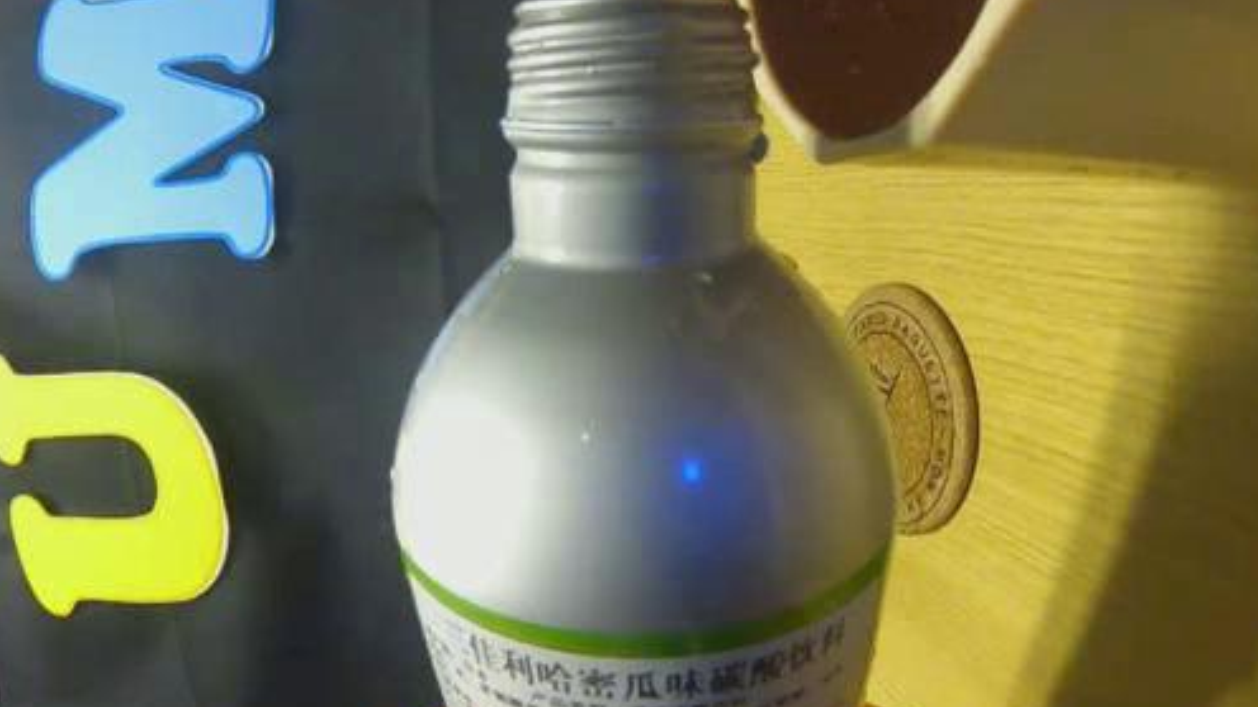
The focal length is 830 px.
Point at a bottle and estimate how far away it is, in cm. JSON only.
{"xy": [642, 459], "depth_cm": 7.8}
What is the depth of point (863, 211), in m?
0.32
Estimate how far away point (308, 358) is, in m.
0.73
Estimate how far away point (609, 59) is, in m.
0.08
